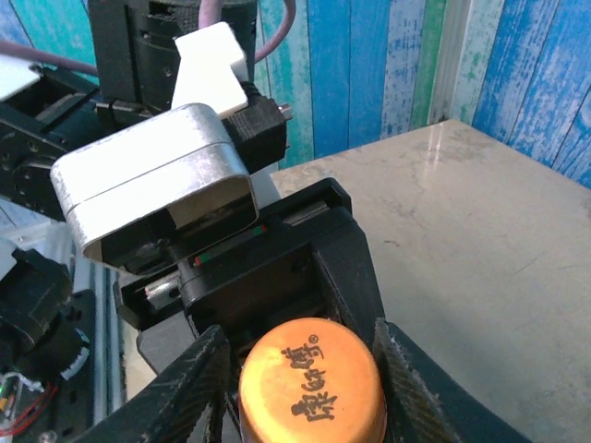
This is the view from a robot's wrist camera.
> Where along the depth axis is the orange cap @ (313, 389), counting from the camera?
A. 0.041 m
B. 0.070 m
B
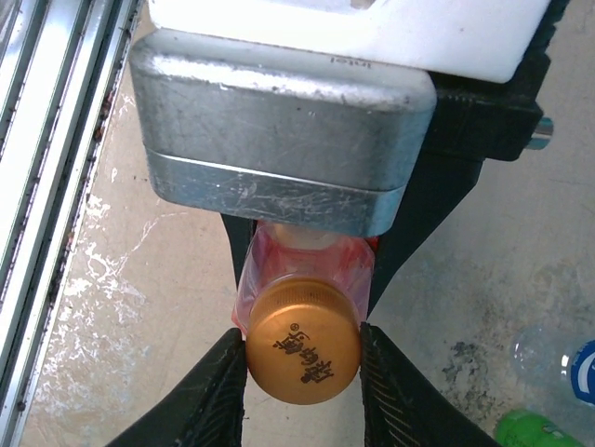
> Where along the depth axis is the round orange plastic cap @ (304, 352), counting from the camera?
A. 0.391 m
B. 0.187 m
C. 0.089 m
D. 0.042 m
C
